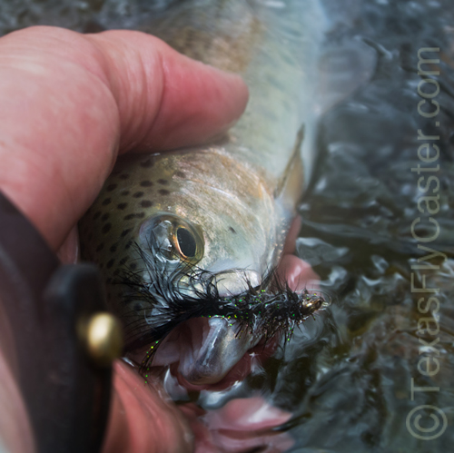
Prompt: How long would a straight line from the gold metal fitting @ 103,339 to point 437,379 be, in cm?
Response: 13 centimeters

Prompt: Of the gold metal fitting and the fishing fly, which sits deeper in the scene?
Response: the fishing fly

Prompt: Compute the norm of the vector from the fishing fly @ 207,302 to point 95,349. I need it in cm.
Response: 6 centimeters

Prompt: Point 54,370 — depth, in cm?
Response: 11 centimeters

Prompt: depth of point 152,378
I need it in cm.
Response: 17 centimeters

